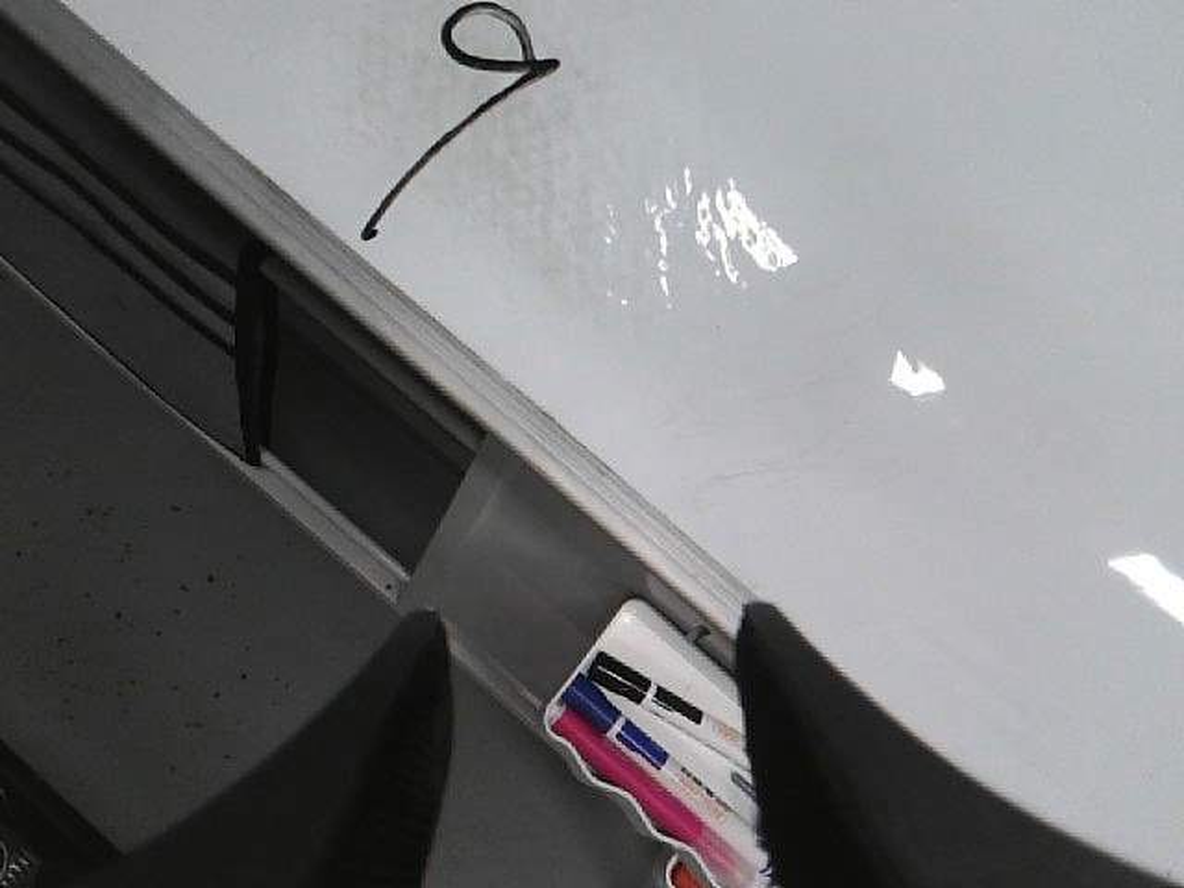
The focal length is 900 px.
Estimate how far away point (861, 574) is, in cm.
33.1
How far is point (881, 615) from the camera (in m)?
0.333
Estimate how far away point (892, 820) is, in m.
0.067
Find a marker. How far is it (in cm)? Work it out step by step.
Pixel: (585, 698)
Opposite edges: (570, 685), (730, 828)
Apparent size = sqrt((730 - 570)**2 + (828 - 685)**2) = 215 px
Physical size ~ 10.9 cm
Distance from the camera = focal length * physical size / apparent size = 900 * 10.9 / 215 = 45.6 cm
